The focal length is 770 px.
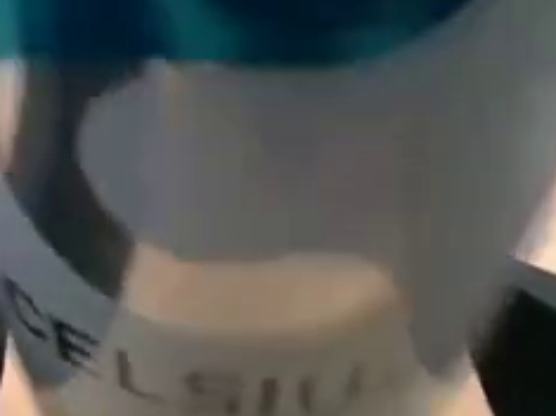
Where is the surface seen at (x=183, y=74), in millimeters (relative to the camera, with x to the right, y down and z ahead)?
(-6, -9, 48)

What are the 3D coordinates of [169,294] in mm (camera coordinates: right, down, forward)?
(-9, 7, 63)

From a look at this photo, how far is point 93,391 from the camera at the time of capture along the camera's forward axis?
77 millimetres

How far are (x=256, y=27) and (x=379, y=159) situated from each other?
0.01m

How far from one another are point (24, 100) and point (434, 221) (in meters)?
0.03

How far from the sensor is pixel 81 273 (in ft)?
0.21

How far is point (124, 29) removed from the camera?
4.6 centimetres

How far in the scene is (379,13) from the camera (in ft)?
0.15

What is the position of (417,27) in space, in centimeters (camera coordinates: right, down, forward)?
(0.8, -1.1, 4.8)

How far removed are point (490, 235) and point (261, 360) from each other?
23 millimetres

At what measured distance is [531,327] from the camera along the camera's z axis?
0.10 metres

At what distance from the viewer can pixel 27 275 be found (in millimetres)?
68

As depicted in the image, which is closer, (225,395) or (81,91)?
(81,91)

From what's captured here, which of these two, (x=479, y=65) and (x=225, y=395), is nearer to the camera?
(x=479, y=65)

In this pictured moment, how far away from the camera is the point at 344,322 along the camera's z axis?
0.230ft

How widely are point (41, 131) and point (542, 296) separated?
0.212 feet

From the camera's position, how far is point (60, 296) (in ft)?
0.22

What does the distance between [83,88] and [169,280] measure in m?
0.02

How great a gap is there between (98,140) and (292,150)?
0.01 meters

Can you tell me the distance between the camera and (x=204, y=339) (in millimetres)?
67
